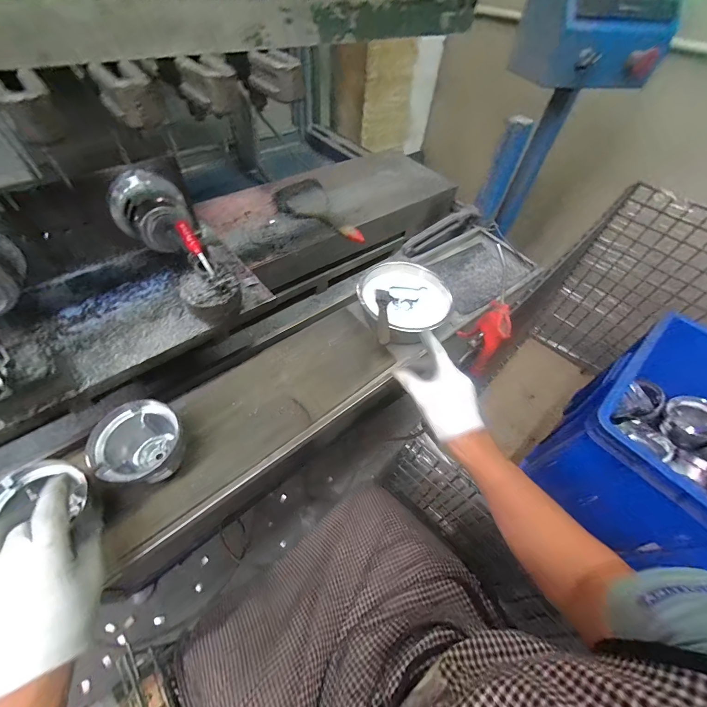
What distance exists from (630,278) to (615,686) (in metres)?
1.262

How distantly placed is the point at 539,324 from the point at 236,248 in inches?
51.15

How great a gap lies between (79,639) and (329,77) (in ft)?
5.958

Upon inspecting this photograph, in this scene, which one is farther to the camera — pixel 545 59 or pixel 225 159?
pixel 225 159

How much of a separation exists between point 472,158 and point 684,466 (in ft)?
5.281

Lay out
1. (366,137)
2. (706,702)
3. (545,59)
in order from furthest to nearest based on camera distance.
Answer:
(366,137)
(545,59)
(706,702)

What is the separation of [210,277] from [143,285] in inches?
5.87

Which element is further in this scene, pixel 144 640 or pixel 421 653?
pixel 144 640

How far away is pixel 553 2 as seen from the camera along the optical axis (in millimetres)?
548

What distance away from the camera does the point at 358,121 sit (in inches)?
59.28

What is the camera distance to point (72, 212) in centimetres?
41.6

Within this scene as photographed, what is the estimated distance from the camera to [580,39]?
1.775 ft

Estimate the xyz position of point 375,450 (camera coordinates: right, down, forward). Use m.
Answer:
(0.086, 0.374, 1.216)

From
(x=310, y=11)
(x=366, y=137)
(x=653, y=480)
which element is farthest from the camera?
(x=366, y=137)

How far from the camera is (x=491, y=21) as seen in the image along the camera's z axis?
1222 millimetres

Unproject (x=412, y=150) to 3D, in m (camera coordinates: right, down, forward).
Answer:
(0.335, -1.150, 1.781)

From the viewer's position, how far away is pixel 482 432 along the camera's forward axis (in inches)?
15.61

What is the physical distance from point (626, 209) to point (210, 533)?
1672 mm

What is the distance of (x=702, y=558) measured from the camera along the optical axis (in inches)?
16.96

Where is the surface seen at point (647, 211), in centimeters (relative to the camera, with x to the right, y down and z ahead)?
(88.8, -42.9, 95.3)

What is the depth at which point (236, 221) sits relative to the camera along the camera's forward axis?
622 millimetres

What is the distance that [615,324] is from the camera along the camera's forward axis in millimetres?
1169
